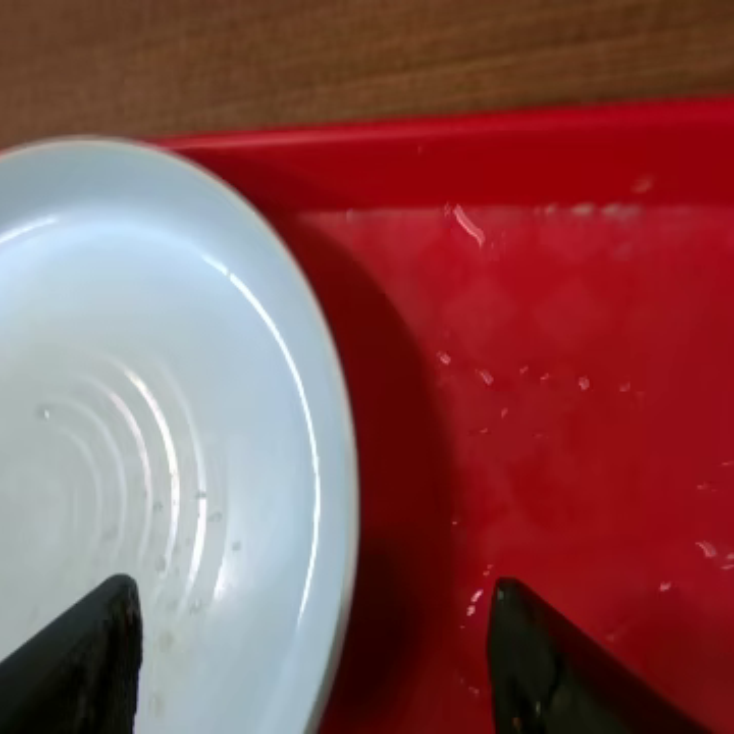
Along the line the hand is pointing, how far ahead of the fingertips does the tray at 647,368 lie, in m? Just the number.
0.041
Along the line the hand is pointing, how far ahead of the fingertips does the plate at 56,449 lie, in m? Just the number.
0.071
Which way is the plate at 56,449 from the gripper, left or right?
left
